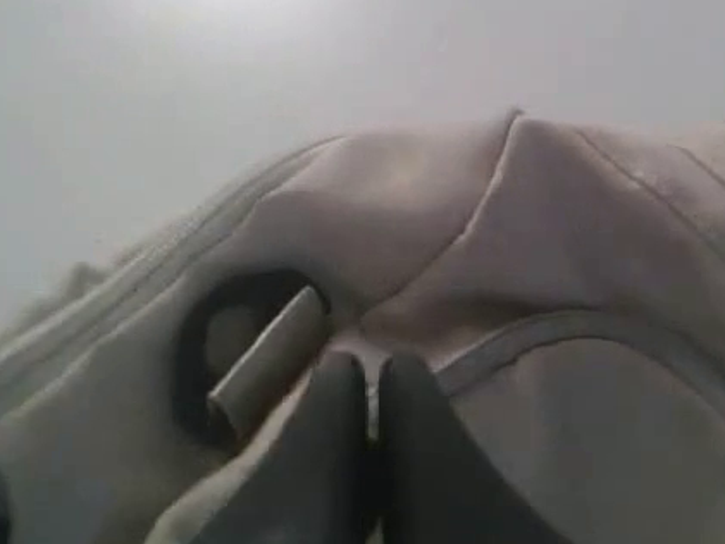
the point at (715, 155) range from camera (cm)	20.3
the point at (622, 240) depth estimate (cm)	20.7
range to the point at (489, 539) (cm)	7.6
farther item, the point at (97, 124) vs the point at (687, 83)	point at (97, 124)
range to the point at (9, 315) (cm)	43.3
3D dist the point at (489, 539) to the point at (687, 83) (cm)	32.9
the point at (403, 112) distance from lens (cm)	40.5
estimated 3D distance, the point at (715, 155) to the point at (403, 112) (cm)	21.8
